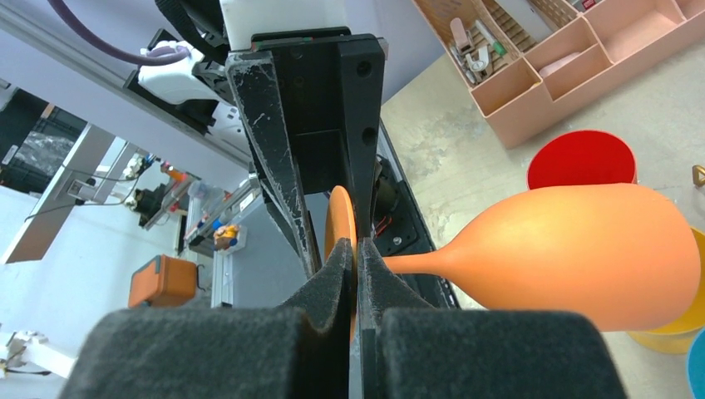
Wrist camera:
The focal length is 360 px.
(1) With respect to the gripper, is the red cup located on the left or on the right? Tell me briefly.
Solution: Right, as far as I can tell.
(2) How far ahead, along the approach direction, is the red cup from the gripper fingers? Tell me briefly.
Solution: Roughly 0.17m.
